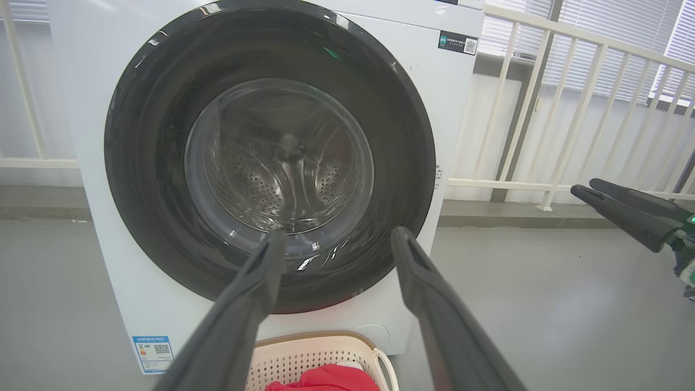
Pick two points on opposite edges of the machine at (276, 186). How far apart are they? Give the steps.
Real span: about 60.0 cm
Opposite edges: (85, 186), (444, 186)
Span in the image = 444 - 85 = 359 px
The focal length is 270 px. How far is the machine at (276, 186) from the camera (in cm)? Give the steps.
Depth = focal length * real span / span in the image = 270 * 60.0 / 359 = 45.1 cm
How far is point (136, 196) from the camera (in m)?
0.381
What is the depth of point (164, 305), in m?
0.493
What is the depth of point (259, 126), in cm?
42.6
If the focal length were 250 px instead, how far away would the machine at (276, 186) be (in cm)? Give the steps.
Depth = focal length * real span / span in the image = 250 * 60.0 / 359 = 41.8 cm
